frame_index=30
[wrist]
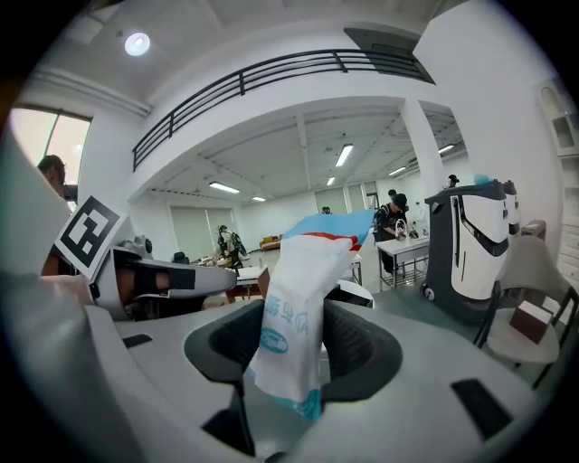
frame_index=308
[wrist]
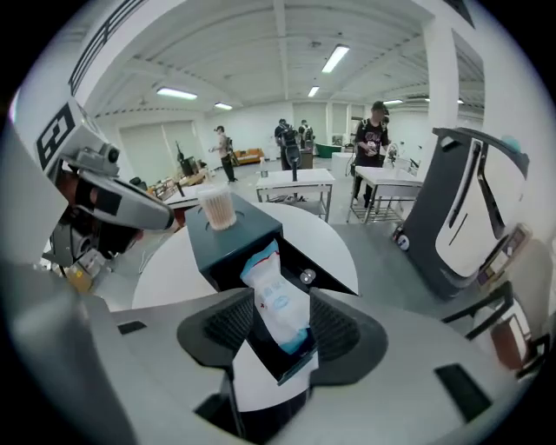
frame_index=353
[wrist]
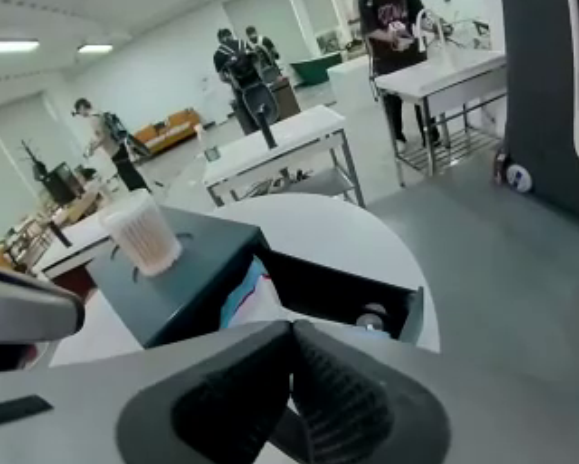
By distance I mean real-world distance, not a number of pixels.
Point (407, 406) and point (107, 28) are 5.83m apart.
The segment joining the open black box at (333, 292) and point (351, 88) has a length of 3.75m.
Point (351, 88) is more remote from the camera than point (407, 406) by 3.26m.
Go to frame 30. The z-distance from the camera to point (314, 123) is 2.04m.
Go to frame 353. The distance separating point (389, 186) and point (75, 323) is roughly 2.05m.
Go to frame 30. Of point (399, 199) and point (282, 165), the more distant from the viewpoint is point (282, 165).
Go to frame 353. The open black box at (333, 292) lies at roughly 0.25m from the camera.
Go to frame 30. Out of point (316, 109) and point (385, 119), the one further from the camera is point (385, 119).
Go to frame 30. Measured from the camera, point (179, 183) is 2.95m away.
